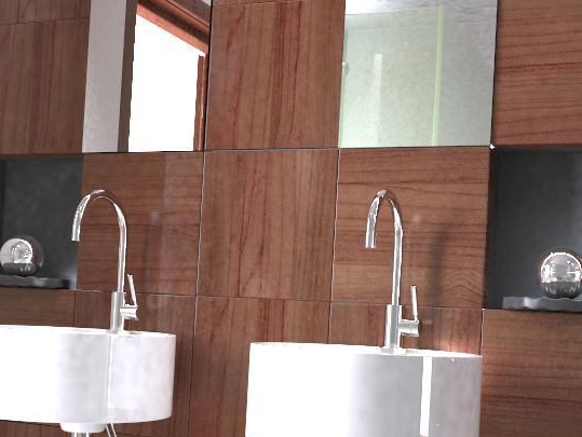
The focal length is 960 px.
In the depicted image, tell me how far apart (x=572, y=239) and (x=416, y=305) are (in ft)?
1.17

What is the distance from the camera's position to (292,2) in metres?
2.08

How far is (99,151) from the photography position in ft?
7.31

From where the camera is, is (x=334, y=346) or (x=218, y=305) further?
(x=218, y=305)

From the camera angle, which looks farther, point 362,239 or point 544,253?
point 362,239

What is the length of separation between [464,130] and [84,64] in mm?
926

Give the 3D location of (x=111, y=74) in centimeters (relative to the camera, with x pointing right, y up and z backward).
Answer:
(-41, 33, -224)

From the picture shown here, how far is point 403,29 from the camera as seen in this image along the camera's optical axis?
197 cm

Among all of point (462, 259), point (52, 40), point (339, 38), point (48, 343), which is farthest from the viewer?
point (52, 40)

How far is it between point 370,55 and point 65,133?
762 mm

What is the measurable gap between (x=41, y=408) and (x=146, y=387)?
7.9 inches

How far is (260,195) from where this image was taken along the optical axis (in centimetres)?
206

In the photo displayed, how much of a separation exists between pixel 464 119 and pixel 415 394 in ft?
2.07

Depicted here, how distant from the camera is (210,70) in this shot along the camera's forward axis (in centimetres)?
214

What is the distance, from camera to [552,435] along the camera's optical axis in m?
1.76

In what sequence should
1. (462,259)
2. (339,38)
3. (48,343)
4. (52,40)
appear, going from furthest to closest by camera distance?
(52,40) > (339,38) > (462,259) > (48,343)

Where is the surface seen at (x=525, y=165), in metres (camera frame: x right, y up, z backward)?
(0.48, 0.11, -1.96)

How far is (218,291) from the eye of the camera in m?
2.07

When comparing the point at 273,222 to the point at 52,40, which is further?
the point at 52,40

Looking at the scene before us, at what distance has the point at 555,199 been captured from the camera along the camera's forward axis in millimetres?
1921

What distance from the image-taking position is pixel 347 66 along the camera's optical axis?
2005 mm

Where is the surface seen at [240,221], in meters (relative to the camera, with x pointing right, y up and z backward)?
(-0.11, -0.01, -2.07)

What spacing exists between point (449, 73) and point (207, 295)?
0.69 metres
